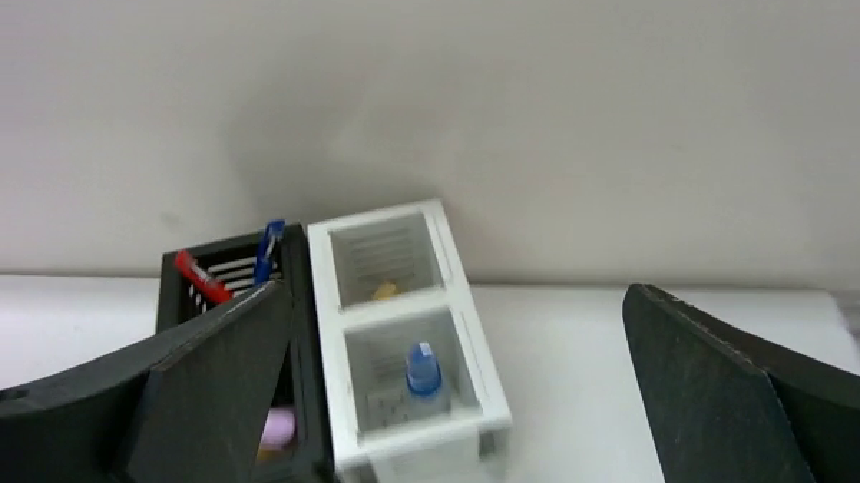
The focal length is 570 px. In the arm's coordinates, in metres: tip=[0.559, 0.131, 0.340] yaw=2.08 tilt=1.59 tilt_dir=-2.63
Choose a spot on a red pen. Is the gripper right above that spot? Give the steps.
Red pen: at (211, 287)
Spot straight below the gripper: below the picture
Offset right in the picture ≈ -0.195 m
Offset up in the picture ≈ 0.160 m
Picture right, in the arm's axes = (cos(yaw), sin(yaw)) = (cos(2.08), sin(2.08)) = (-0.487, 0.873)
Picture up, in the arm's axes = (-sin(yaw), cos(yaw)) = (-0.873, -0.487)
Move = offset right × picture right + offset up × picture up = -0.195 × (-0.487, 0.873) + 0.160 × (-0.873, -0.487) = (-0.045, -0.248) m
New position = tip + move = (0.559, 0.131) + (-0.045, -0.248) = (0.514, -0.117) m
Distance to move = √((-0.045)² + (-0.248)²) = 0.252 m
Lined up (within 0.02 m)? 0.252 ≥ 0.02, so no
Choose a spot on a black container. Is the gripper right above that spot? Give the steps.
Black container: at (291, 477)
Spot straight below the gripper: below the picture
Offset right in the picture ≈ -0.110 m
Offset up in the picture ≈ 0.027 m
Picture right, in the arm's axes = (cos(yaw), sin(yaw)) = (cos(2.08), sin(2.08)) = (-0.487, 0.873)
Picture up, in the arm's axes = (-sin(yaw), cos(yaw)) = (-0.873, -0.487)
Move = offset right × picture right + offset up × picture up = -0.110 × (-0.487, 0.873) + 0.027 × (-0.873, -0.487) = (0.030, -0.109) m
New position = tip + move = (0.559, 0.131) + (0.030, -0.109) = (0.589, 0.022) m
Distance to move = √(0.030² + (-0.109)²) = 0.113 m
Lined up (within 0.02 m)? 0.113 ≥ 0.02, so no
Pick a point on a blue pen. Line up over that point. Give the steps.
Blue pen: at (273, 237)
Spot straight below the gripper: below the picture
Offset right in the picture ≈ -0.148 m
Offset up in the picture ≈ 0.192 m
Picture right, in the arm's axes = (cos(yaw), sin(yaw)) = (cos(2.08), sin(2.08)) = (-0.487, 0.873)
Picture up, in the arm's axes = (-sin(yaw), cos(yaw)) = (-0.873, -0.487)
Move = offset right × picture right + offset up × picture up = -0.148 × (-0.487, 0.873) + 0.192 × (-0.873, -0.487) = (-0.096, -0.223) m
New position = tip + move = (0.559, 0.131) + (-0.096, -0.223) = (0.463, -0.092) m
Distance to move = √((-0.096)² + (-0.223)²) = 0.243 m
Lined up before moving (within 0.02 m)? 0.243 ≥ 0.02, so no
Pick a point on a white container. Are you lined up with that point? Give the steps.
White container: at (403, 247)
Spot straight below the gripper: below the picture
Offset right in the picture ≈ -0.055 m
Offset up in the picture ≈ 0.216 m
Picture right, in the arm's axes = (cos(yaw), sin(yaw)) = (cos(2.08), sin(2.08)) = (-0.487, 0.873)
Picture up, in the arm's axes = (-sin(yaw), cos(yaw)) = (-0.873, -0.487)
Move = offset right × picture right + offset up × picture up = -0.055 × (-0.487, 0.873) + 0.216 × (-0.873, -0.487) = (-0.162, -0.153) m
New position = tip + move = (0.559, 0.131) + (-0.162, -0.153) = (0.397, -0.022) m
Distance to move = √((-0.162)² + (-0.153)²) = 0.223 m
Lined up (within 0.02 m)? 0.223 ≥ 0.02, so no
